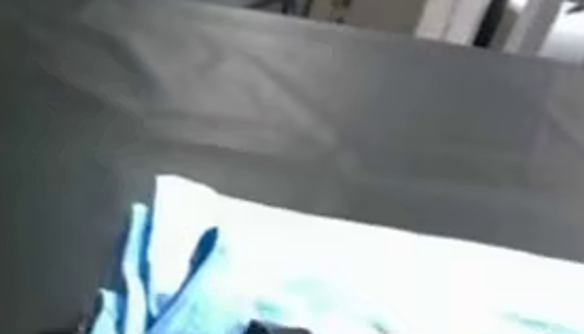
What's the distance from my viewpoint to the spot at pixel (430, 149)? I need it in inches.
The camera is 15.8 in from the spot at pixel (430, 149).
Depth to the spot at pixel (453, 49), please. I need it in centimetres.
It's roughly 53.8 cm from the lens.
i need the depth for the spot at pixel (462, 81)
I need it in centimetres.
The spot at pixel (462, 81) sits about 49.3 cm away.
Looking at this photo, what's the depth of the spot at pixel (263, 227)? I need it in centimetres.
That's 28.9 cm.
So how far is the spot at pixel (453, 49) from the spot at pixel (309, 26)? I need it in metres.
Close to 0.107 m.
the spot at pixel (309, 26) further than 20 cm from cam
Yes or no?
Yes
